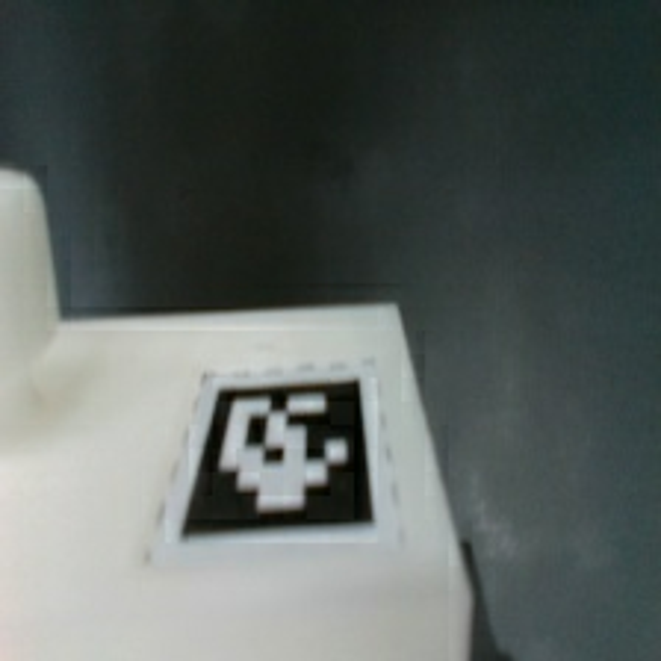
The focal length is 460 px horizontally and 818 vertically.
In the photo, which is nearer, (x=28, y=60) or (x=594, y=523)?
(x=28, y=60)

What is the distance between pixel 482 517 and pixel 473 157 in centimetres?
6.4

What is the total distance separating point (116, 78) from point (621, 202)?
13.6 cm

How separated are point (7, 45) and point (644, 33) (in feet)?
0.540

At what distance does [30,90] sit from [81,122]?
1.4 cm

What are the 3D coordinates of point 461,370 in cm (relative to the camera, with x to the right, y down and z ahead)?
(3.7, 0.7, 13.8)

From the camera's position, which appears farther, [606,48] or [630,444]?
[630,444]

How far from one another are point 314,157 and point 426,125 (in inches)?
1.19

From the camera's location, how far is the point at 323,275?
0.133 meters

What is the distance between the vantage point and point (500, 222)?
0.421ft

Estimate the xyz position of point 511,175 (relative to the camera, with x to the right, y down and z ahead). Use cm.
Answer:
(4.8, -2.3, 12.6)

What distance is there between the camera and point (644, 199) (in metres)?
0.126

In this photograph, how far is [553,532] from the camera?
0.484 ft

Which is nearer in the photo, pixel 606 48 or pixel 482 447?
pixel 606 48

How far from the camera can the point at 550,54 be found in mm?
119

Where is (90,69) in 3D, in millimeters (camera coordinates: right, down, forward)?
(-65, -38, 124)

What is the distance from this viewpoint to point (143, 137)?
0.127 m

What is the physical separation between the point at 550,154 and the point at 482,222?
0.020 m

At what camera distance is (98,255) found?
0.134m

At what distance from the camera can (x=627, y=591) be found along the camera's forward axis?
15.1 centimetres

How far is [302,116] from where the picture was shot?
0.124 meters
